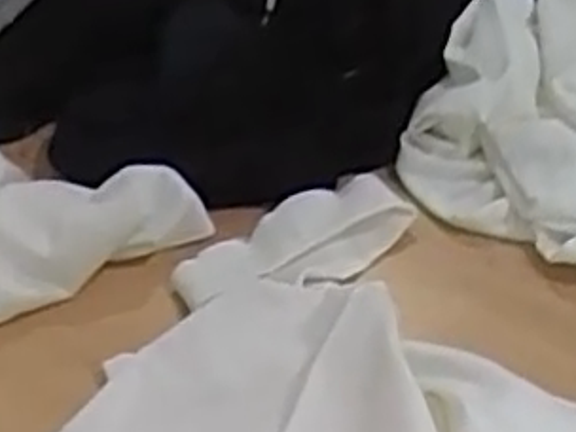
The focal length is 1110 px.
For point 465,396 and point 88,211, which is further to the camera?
point 88,211

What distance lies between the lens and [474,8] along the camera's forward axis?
752 mm

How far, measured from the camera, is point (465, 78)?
0.681 m

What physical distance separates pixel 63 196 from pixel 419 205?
0.206 meters

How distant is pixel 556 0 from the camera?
0.775 m

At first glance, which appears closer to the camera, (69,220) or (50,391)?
(50,391)

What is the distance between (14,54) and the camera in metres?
0.707

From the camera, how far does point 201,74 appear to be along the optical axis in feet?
2.386

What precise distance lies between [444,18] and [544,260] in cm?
19.8

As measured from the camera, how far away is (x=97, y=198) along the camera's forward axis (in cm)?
63.6

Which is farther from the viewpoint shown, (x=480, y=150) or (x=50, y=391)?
(x=480, y=150)

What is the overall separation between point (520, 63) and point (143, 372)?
325mm

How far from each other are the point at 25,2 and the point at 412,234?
29.3 cm

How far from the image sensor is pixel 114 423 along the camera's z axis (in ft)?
1.742

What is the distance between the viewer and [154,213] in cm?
62.6

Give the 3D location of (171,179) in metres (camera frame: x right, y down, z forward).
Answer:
(-0.064, -0.021, 0.627)

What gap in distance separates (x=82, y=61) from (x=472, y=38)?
0.258m

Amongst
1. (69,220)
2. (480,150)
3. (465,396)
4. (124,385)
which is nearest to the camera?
(465,396)

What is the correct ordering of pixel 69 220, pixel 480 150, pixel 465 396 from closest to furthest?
pixel 465 396 < pixel 69 220 < pixel 480 150

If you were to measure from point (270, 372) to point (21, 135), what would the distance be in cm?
28.3

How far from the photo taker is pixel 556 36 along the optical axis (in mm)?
755

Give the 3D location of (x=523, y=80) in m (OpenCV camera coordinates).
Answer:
(0.150, -0.086, 0.701)

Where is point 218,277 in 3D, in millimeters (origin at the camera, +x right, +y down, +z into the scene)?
(-38, 34, 619)
